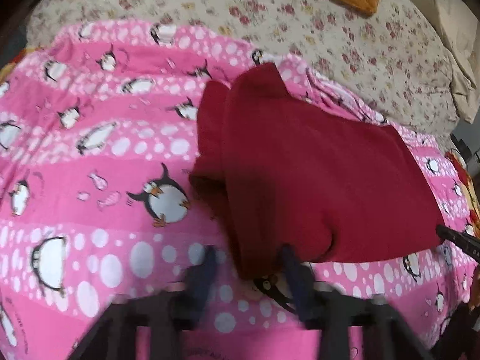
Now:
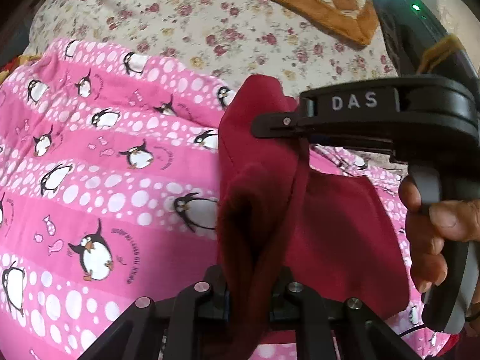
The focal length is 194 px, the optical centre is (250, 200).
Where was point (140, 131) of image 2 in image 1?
[179, 93]
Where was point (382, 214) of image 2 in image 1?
[409, 159]
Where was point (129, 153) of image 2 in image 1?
[177, 108]
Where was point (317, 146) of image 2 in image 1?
[343, 102]
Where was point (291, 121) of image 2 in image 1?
moved
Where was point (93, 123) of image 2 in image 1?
[125, 91]
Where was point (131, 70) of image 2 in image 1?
[159, 40]
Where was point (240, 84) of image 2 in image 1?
[268, 48]
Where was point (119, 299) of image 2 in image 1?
[204, 239]
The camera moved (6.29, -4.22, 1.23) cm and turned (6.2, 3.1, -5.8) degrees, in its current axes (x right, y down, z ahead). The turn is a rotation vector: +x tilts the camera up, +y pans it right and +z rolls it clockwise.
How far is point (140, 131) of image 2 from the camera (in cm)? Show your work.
Same point in image 1: (179, 93)
Lens distortion: too large to triangulate
Depth: about 24.7 cm
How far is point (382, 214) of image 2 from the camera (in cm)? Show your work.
Same point in image 1: (409, 159)
Lens distortion: too large to triangulate
Depth: about 28.1 cm
